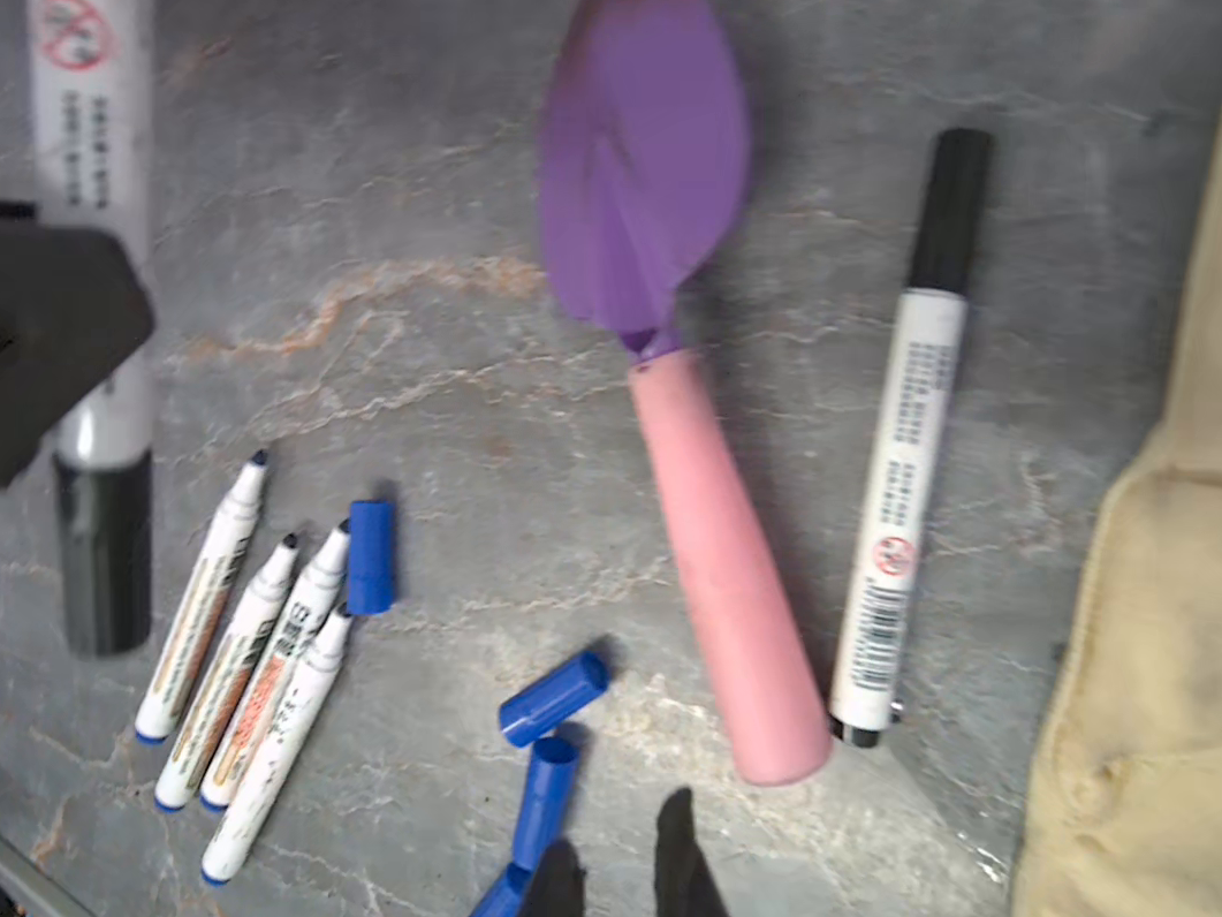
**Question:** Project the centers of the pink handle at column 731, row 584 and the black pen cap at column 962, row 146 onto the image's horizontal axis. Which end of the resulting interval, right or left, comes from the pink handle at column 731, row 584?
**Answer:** left

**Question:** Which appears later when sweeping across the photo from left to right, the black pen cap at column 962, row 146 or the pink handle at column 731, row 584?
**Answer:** the black pen cap

